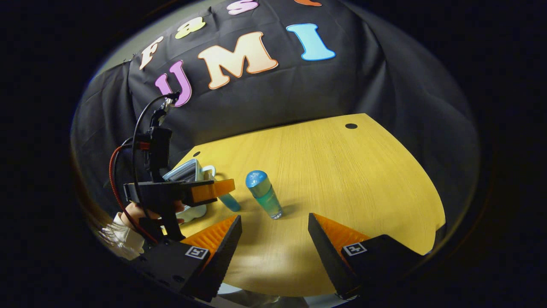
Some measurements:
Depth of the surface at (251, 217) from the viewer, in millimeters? 316 millimeters
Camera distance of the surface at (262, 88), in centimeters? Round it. 59 centimeters
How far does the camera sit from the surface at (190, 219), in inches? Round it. 13 inches
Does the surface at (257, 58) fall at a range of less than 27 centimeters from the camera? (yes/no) no
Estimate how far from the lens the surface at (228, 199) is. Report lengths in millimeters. 310 millimeters
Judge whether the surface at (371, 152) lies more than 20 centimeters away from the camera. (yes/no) yes
